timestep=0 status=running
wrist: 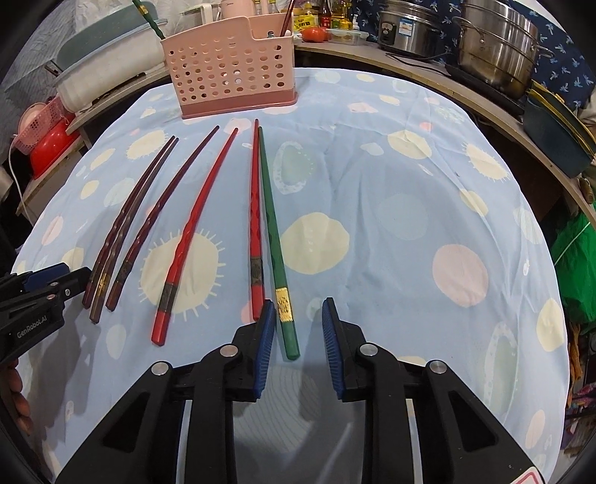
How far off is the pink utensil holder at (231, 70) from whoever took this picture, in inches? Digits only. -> 9.1
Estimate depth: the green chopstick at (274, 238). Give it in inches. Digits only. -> 6.1
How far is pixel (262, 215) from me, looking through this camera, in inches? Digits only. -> 6.6
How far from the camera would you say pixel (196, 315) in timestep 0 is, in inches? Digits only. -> 5.0
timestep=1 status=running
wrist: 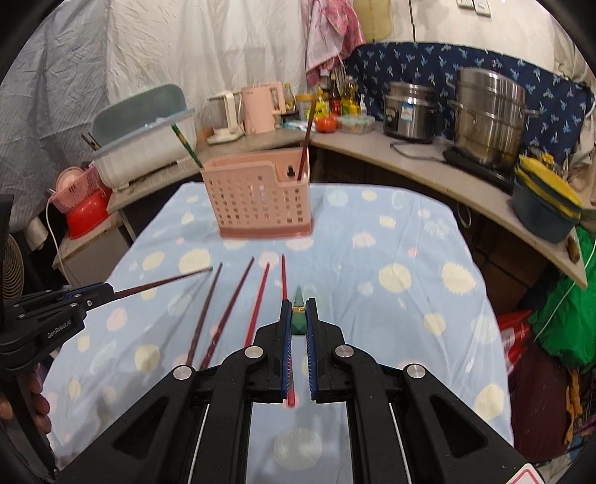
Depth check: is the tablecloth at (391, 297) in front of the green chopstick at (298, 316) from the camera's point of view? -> no
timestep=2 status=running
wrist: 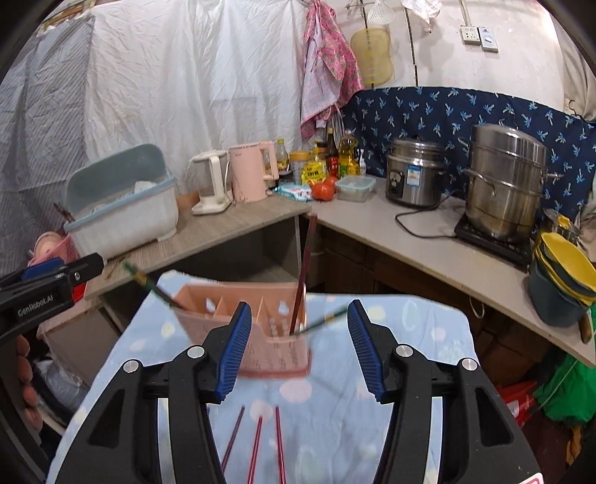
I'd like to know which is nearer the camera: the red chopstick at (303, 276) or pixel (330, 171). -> red chopstick at (303, 276)
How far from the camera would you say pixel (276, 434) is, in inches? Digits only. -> 9.6
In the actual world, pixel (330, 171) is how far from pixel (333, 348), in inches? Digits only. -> 36.4
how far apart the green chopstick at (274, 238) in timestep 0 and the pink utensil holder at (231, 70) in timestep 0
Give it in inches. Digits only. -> 10.1
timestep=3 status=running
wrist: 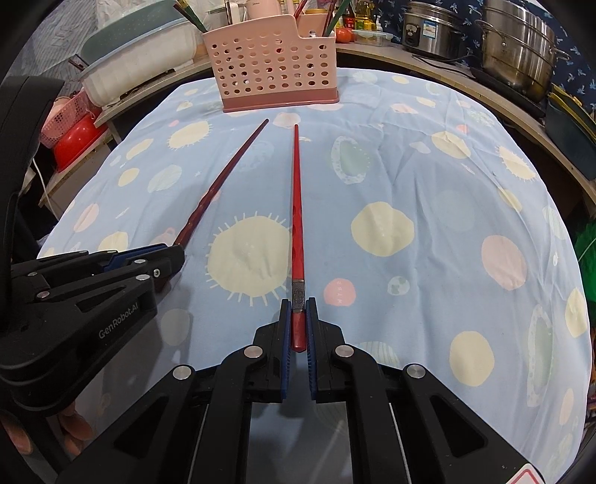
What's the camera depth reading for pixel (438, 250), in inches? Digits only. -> 5.5
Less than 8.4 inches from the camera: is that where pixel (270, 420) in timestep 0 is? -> yes
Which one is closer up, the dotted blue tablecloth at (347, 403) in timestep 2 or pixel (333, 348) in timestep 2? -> dotted blue tablecloth at (347, 403) in timestep 2
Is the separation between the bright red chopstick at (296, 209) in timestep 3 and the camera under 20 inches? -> yes
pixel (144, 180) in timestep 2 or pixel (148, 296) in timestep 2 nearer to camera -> pixel (148, 296) in timestep 2
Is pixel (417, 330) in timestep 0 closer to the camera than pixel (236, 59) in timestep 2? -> yes
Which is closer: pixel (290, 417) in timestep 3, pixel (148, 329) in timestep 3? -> pixel (290, 417) in timestep 3
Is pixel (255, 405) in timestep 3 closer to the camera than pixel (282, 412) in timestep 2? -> yes
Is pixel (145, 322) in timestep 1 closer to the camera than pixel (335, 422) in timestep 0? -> no
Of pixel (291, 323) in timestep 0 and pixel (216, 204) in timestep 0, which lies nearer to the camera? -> pixel (291, 323) in timestep 0
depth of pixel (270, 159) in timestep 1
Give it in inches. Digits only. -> 15.4
